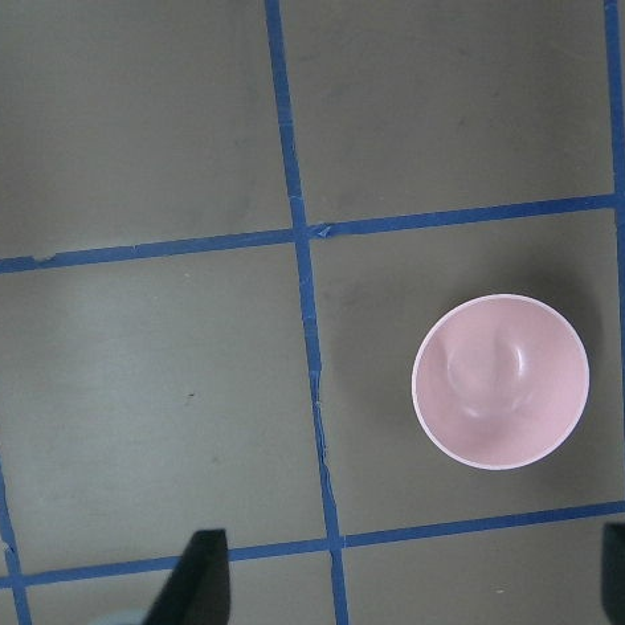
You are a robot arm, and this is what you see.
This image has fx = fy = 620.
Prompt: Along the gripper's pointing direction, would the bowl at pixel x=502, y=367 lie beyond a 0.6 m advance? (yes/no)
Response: No.

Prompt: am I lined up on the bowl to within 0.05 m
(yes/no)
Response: No.

